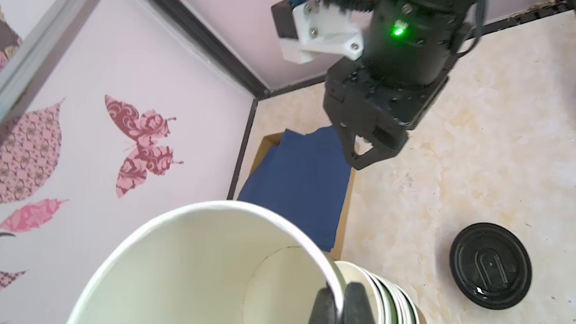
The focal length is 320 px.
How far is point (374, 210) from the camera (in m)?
0.55
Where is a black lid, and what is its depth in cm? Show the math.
Position in the image: (489, 258)
Edge pixels: (459, 287), (522, 245)
Apparent size = sqrt((522 - 459)^2 + (287 - 245)^2) = 76 px
Real size: about 8.8 cm
Distance = focal length * real size / apparent size = 320 * 8.8 / 76 = 37.1 cm
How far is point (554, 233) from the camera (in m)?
0.41
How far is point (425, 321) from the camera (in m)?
0.42
